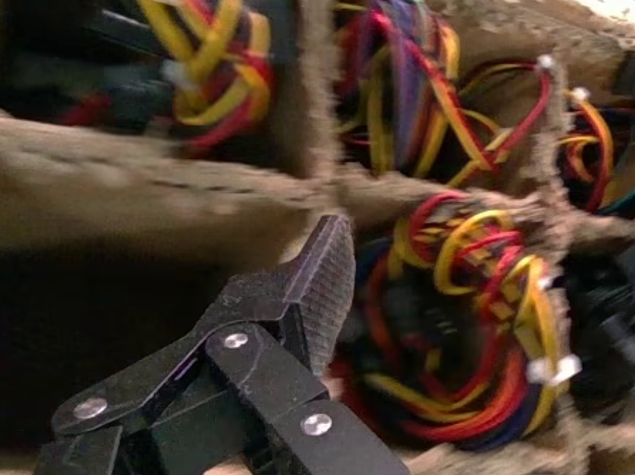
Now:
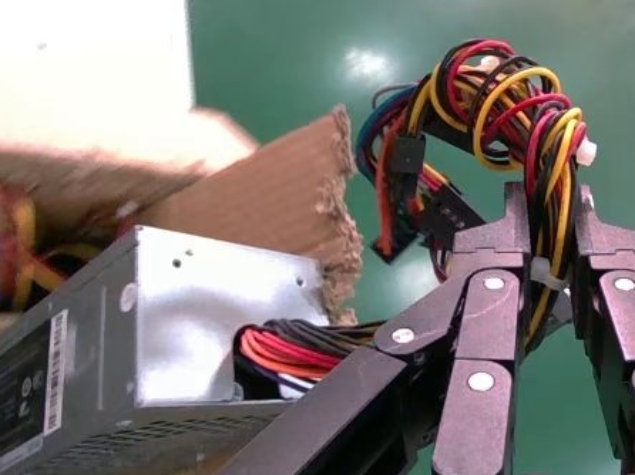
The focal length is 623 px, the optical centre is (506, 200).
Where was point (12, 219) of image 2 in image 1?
[441, 46]
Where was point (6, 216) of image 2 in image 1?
[436, 41]
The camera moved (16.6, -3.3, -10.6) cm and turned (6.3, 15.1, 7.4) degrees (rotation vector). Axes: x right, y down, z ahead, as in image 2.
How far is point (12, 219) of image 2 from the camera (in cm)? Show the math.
Same point in image 1: (441, 46)
Lens distortion: too large to triangulate
Depth by eye ≈ 31.0 cm
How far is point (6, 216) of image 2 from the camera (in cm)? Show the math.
Same point in image 1: (436, 41)
Lens distortion: too large to triangulate
Depth by eye ≈ 30.8 cm
